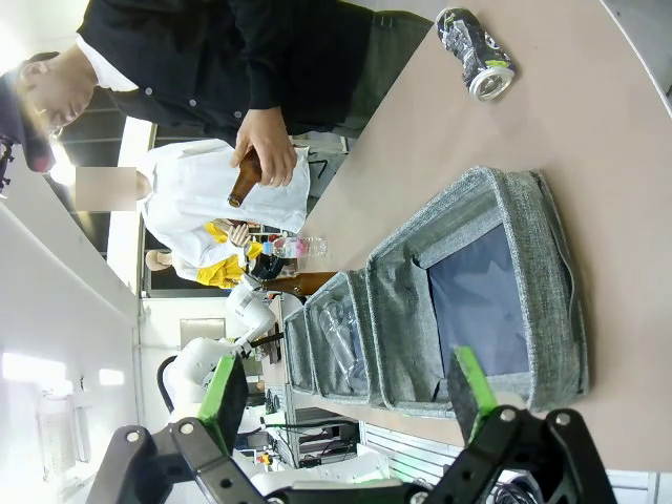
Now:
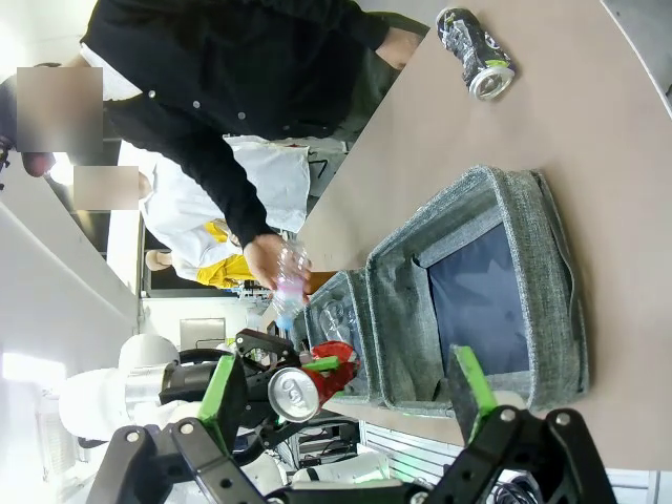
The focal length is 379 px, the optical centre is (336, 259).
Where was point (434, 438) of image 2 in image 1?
[433, 438]
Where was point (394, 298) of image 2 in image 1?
[393, 299]
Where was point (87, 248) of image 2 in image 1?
[88, 248]
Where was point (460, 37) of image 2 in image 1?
[460, 37]
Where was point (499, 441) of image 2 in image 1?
on the gripper
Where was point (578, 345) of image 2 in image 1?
[577, 347]
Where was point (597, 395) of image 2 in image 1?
[597, 396]
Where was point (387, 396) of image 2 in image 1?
[387, 397]
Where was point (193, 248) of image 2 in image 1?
[193, 248]
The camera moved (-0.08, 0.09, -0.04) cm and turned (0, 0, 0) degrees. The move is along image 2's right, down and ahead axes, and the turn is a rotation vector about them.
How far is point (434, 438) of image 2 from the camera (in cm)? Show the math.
Same point in image 1: (433, 438)
Lens distortion: too large to triangulate
Estimated depth ≈ 53.0 cm
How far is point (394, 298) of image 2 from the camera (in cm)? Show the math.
Same point in image 1: (393, 299)
Lens distortion: small
Corrected for the turn = (393, 299) rotated by (0, 0, 0) degrees = (393, 299)
Shift in x = 393 - 394 = -1 px, too small to triangulate
Estimated depth ≈ 54.9 cm
